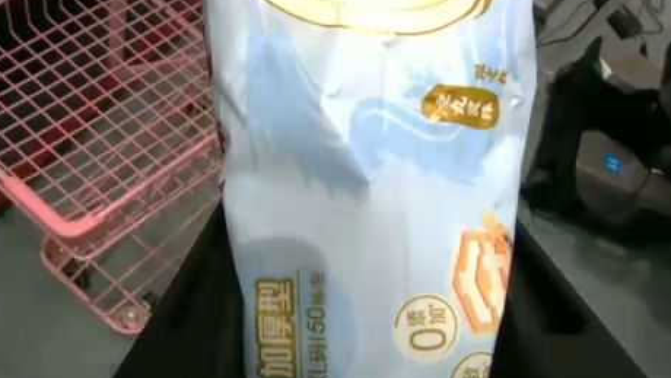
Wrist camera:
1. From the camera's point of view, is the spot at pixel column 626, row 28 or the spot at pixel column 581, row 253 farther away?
The spot at pixel column 626, row 28.
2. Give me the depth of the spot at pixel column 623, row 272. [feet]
About 4.6ft.
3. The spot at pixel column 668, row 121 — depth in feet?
About 4.3ft.
